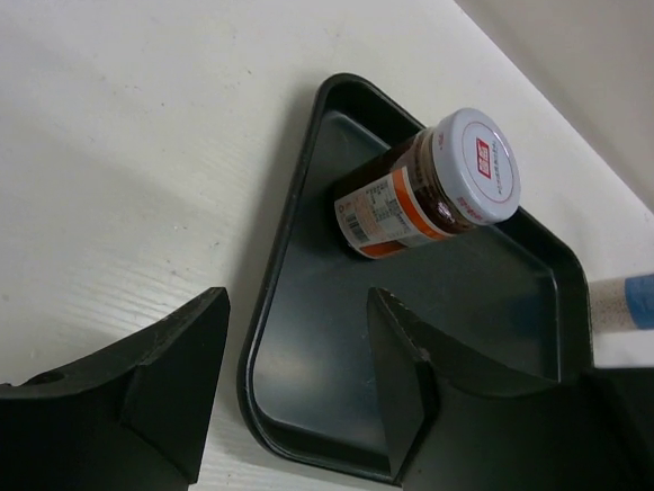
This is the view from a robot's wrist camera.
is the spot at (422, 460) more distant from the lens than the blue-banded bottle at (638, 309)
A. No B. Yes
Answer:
A.
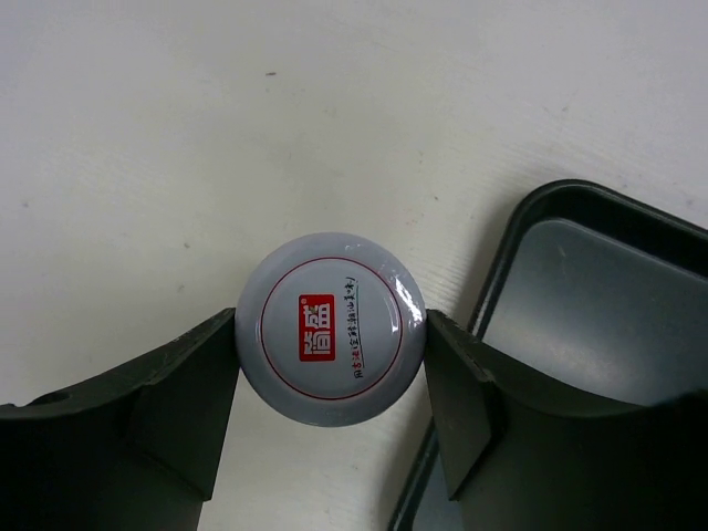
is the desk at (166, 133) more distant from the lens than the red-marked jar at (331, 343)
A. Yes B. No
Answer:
A.
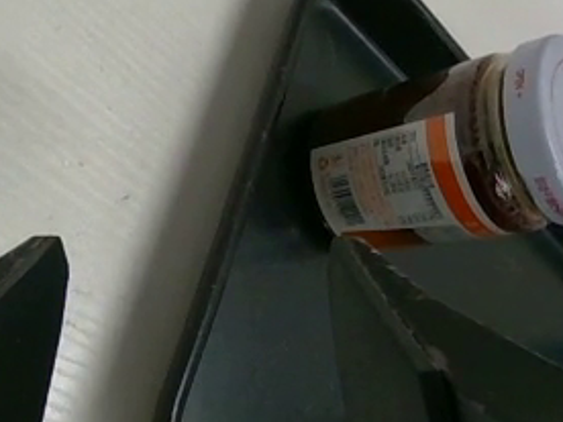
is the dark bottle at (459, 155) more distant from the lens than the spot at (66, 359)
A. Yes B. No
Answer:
A.
